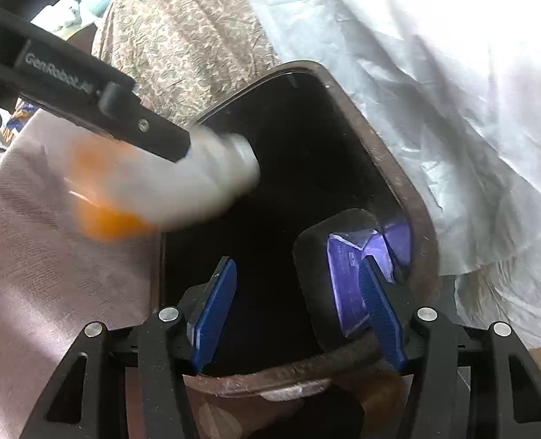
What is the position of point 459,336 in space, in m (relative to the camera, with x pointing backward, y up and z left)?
(-0.061, -0.037, -0.055)

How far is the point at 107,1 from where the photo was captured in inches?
19.56

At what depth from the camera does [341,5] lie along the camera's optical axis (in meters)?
0.22

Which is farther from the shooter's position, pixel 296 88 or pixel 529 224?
pixel 296 88

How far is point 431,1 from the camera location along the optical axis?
0.332 feet

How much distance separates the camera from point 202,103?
2.404ft

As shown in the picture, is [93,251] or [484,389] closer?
[484,389]

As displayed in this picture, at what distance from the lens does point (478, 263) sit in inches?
10.32

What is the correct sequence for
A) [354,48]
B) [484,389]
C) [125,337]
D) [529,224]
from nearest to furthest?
[484,389] < [125,337] < [529,224] < [354,48]

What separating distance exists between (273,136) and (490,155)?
25.4 centimetres

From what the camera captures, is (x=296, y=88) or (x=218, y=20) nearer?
(x=296, y=88)

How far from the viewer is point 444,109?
184 mm

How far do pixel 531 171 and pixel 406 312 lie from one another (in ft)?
0.44

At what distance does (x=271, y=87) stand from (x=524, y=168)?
0.27 metres

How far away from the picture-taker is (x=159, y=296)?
0.18 meters

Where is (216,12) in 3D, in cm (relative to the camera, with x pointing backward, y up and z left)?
(-58.3, 56.8, 16.9)

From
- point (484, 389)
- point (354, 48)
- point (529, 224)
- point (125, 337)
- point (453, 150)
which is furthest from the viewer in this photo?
point (354, 48)

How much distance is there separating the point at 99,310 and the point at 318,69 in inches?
11.01

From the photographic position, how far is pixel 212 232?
0.29m

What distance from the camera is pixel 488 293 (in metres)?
0.25

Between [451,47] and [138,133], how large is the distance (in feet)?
0.59

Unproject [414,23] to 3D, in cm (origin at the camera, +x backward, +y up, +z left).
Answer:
(-13.5, 13.9, -10.0)

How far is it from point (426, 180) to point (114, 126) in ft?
1.23
